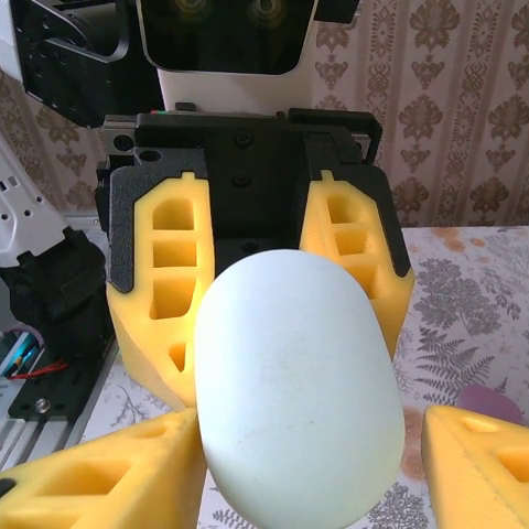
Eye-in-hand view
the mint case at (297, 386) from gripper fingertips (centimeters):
1.7
